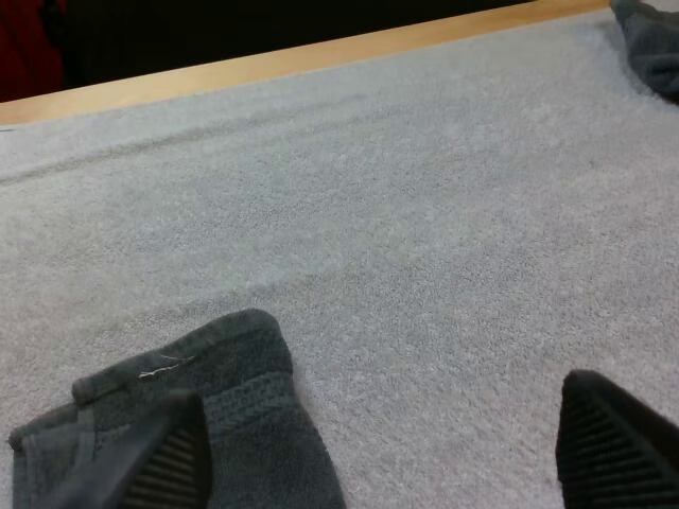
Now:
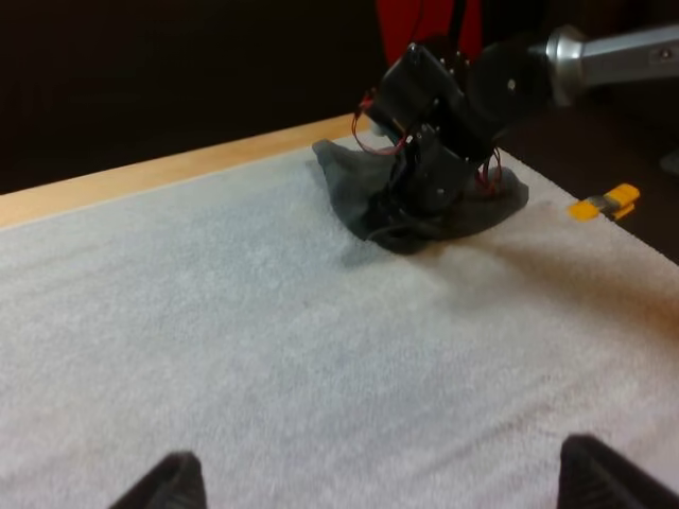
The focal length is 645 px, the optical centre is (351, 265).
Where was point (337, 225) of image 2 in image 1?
[636, 88]
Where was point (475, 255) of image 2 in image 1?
out of view
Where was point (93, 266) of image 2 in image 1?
[361, 113]
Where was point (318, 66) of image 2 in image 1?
out of view
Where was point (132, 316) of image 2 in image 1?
[395, 161]
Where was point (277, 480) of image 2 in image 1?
[547, 336]
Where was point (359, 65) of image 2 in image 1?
out of view
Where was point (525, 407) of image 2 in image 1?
out of view
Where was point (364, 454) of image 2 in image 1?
[661, 326]
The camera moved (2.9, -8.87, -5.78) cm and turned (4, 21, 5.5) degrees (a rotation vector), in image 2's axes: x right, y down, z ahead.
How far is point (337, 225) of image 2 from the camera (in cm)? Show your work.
Same point in image 1: (636, 88)
Lens distortion: small
Corrected for the turn = (636, 88) rotated by (-4, -21, -5.5) degrees = (367, 135)
Shift in y = 135 − 225 = -90 px
Pixels from centre = 135 − 265 = -130 px
Depth = (focal length × move down − pixels from centre × move ahead) ÷ shift = (645 × (-8.87) − (-130) × (-5.78)) ÷ (-90) = (-5721.15 − 751.4) ÷ (-90) = -6472.55 ÷ (-90) = 71.9 cm
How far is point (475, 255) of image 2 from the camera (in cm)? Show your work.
Same point in image 1: out of view, so can't triangulate
Depth ≈ 69.1 cm
